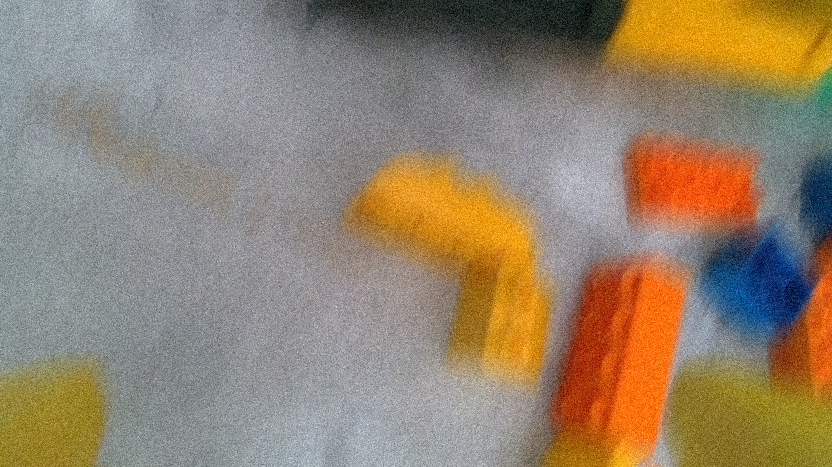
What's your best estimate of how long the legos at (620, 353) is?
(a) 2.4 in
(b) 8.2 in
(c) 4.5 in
a
